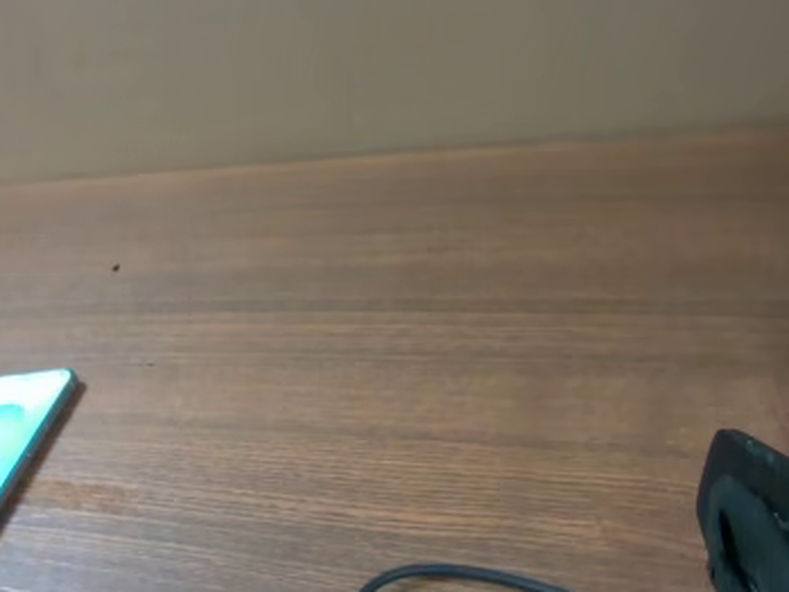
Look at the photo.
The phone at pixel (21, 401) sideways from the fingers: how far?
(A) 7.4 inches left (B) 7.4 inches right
A
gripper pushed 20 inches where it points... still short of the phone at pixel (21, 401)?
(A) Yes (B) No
B
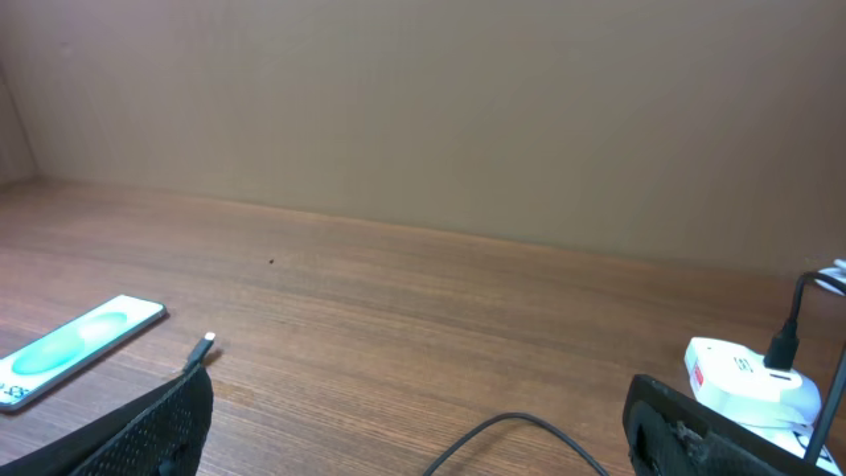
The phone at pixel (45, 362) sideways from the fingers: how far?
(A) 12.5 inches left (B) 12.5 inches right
A
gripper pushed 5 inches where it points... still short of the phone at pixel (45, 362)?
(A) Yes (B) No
A
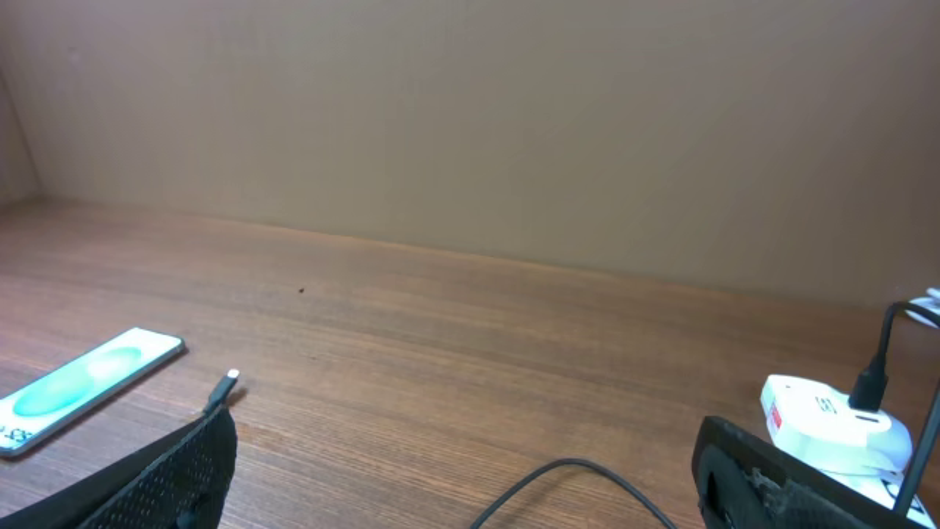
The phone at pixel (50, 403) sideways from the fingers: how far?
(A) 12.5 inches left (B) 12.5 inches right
A
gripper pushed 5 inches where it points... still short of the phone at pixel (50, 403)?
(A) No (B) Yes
B
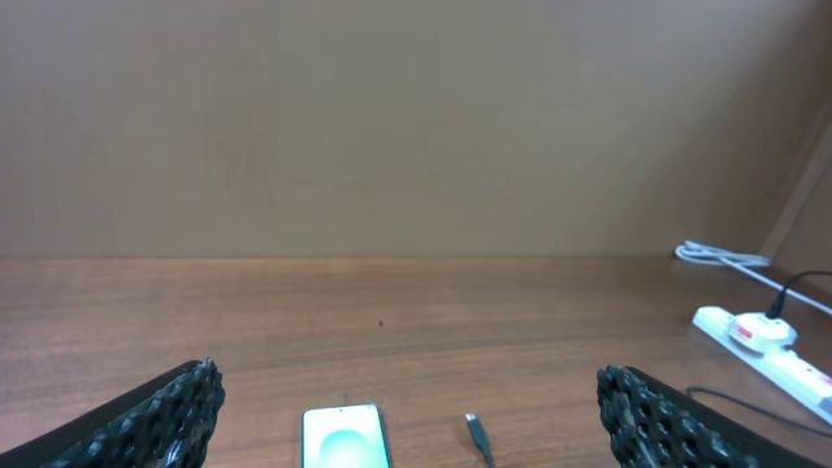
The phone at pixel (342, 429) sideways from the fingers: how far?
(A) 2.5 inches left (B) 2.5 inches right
A
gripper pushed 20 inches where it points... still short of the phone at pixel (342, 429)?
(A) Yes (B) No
B
